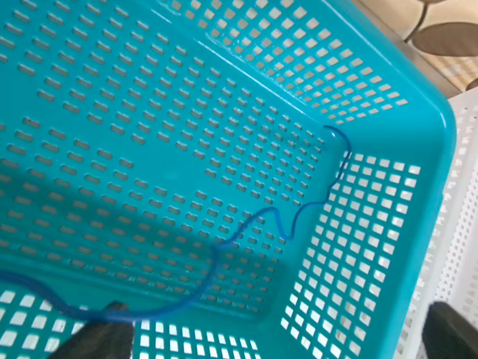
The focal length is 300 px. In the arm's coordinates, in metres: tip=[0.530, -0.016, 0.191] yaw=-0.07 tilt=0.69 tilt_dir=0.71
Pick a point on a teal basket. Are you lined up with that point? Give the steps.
Teal basket: pixel (442, 141)
Spot straight below the gripper: (170, 218)
Gap right in the picture ≈ 0.182 m
Gap up in the picture ≈ 0.057 m
Picture right, in the arm's axes = (cos(yaw), sin(yaw)) = (cos(-0.07), sin(-0.07)) = (0.998, -0.070)
Picture up, in the arm's axes = (-sin(yaw), cos(yaw)) = (0.070, 0.998)
Move = gap right * picture right + gap up * picture up = 0.182 * (0.998, -0.070) + 0.057 * (0.070, 0.998) = (0.186, 0.044) m
Target = tip + move = (0.530, -0.016) + (0.186, 0.044) = (0.716, 0.028) m
Length of the move = sqrt(0.186^2 + 0.044^2) = 0.191 m
Lined up (within 0.02 m)? 0.191 >= 0.02, so no
